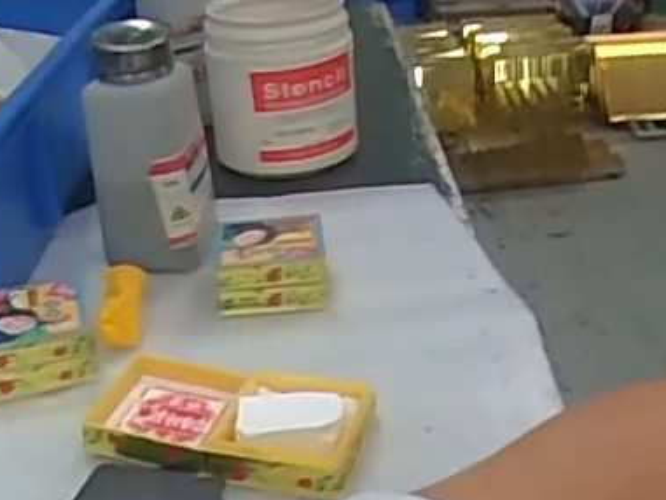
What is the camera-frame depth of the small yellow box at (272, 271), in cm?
51.7
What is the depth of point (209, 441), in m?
0.401
